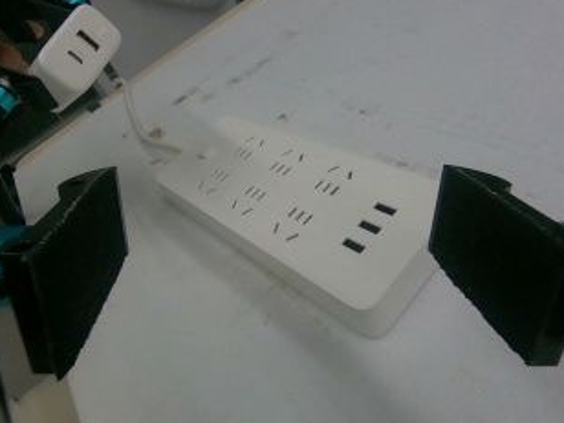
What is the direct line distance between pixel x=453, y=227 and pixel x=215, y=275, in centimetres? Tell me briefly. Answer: distance from pixel x=453, y=227 to pixel x=215, y=275 is roughly 19.2 cm
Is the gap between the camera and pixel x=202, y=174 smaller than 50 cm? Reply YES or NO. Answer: YES
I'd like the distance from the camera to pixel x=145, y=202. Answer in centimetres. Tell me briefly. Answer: The distance from the camera to pixel x=145, y=202 is 35.6 cm.
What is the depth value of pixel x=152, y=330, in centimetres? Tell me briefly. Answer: The z-distance from the camera to pixel x=152, y=330 is 25.6 cm.
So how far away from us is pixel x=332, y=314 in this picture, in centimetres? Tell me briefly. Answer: Measured from the camera, pixel x=332, y=314 is 22.0 cm away.
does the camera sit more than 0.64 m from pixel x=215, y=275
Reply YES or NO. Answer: NO
